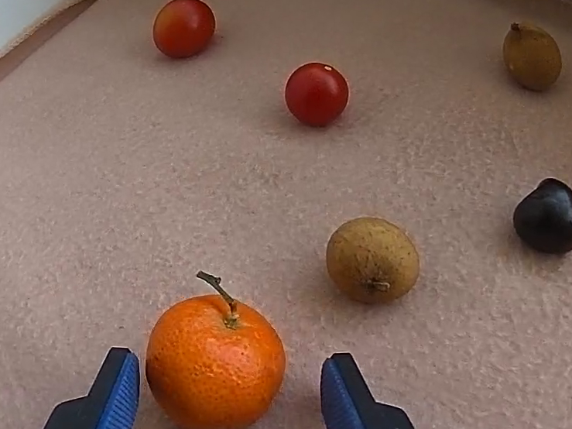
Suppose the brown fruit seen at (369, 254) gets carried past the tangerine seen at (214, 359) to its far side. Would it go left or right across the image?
left
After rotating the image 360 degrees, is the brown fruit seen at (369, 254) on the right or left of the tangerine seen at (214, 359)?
right
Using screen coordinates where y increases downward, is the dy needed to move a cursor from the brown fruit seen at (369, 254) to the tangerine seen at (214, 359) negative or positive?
positive
